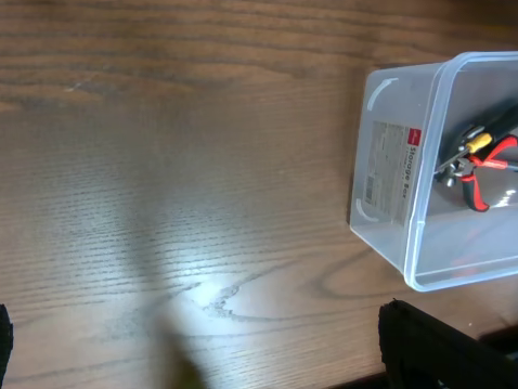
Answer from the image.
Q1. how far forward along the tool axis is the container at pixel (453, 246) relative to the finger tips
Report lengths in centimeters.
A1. 28.1

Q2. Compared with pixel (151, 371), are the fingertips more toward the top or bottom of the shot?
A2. top

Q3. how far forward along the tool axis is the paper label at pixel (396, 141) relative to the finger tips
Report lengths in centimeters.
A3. 20.6

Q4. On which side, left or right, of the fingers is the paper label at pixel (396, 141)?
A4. right

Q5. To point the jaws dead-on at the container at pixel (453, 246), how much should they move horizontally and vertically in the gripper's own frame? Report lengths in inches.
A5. 11.6 right; 6.6 down

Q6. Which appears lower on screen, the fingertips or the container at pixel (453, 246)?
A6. the fingertips

